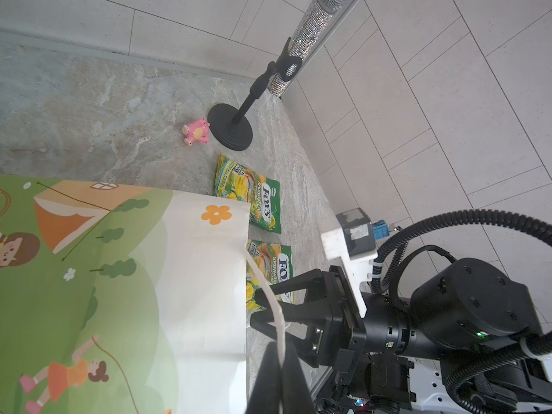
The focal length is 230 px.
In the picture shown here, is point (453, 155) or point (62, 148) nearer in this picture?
point (62, 148)

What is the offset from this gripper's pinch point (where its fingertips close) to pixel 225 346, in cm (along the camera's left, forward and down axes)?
(2.8, 3.1, 1.5)

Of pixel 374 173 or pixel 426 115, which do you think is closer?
pixel 426 115

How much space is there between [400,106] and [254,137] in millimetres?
387

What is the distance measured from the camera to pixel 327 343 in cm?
20.3

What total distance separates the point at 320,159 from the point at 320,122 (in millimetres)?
109

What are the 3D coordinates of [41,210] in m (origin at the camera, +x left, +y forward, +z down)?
(0.162, 0.161, 0.002)

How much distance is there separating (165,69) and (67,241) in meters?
0.488

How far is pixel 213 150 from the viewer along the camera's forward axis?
0.517 m

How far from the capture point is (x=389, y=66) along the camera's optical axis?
0.602m

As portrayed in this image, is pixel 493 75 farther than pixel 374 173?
No

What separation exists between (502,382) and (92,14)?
28.98 inches

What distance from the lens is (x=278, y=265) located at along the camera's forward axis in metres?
0.474

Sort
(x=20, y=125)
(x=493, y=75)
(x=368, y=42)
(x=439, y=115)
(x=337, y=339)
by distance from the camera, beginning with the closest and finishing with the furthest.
(x=337, y=339) < (x=20, y=125) < (x=493, y=75) < (x=439, y=115) < (x=368, y=42)

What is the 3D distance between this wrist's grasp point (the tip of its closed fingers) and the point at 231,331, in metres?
0.044

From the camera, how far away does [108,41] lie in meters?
0.461

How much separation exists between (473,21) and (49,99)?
0.788 meters

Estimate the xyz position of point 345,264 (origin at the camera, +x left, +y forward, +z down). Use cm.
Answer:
(-5.9, 19.2, 4.6)

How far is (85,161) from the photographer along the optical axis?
0.358m

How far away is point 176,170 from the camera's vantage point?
445 mm

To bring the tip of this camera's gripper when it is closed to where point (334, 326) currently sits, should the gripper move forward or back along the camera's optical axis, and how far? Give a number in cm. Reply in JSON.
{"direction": "forward", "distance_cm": 10.9}

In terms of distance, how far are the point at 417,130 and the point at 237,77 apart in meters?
0.504

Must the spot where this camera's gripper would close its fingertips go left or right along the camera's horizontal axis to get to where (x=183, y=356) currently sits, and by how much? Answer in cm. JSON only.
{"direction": "left", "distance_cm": 4.9}

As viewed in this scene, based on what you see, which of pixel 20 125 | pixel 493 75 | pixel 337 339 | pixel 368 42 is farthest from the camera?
pixel 368 42

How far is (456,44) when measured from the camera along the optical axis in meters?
0.513

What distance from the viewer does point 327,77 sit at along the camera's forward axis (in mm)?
711

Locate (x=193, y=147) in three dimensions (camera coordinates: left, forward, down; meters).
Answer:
(0.172, 0.489, -0.115)
